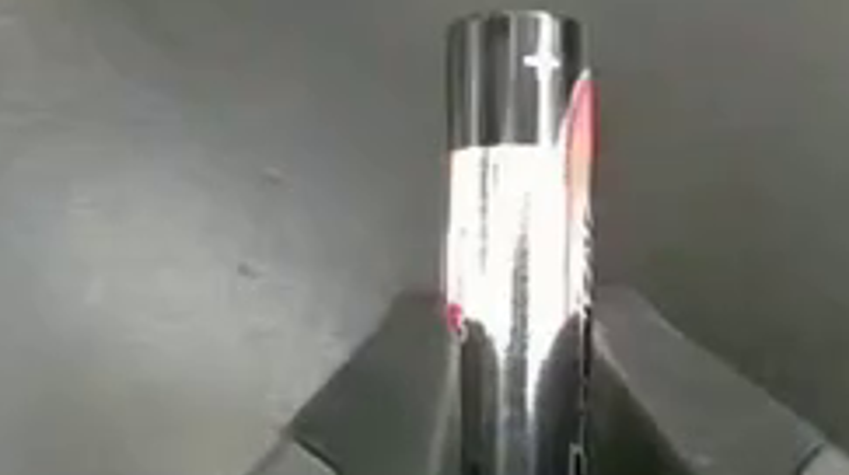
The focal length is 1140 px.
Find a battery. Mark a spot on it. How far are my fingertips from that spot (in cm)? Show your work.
Where the fingertips would meet: at (520, 366), depth ~ 11.0 cm
Battery: at (518, 270), depth ~ 9.9 cm
Forward = object depth - fingertip depth = 9.9 - 11.0 = -1.1 cm
Right of the fingertips ~ -0.1 cm
Down from the fingertips ~ -1.0 cm
Total distance = sqrt(forward**2 + right**2 + down**2) = sqrt((-1.1)**2 + (-0.1)**2 + (-1.0)**2) = 1.5 cm
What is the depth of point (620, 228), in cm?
10.3
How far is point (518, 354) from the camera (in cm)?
9.8
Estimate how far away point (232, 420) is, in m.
0.104
